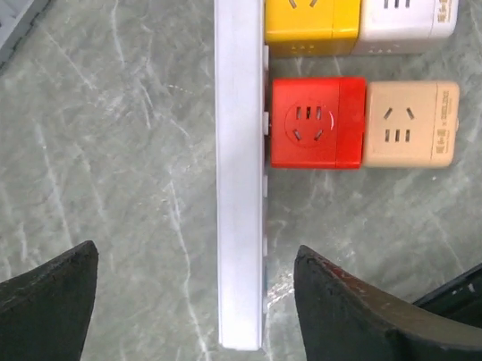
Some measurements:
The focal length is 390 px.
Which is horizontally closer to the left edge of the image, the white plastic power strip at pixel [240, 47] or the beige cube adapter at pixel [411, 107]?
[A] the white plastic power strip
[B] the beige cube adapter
[A]
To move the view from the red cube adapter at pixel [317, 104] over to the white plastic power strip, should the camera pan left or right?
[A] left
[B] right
[A]
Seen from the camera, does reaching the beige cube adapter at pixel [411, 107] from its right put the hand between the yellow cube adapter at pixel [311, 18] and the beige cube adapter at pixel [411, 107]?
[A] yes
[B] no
[B]
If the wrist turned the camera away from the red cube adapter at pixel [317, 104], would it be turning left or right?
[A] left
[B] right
[A]
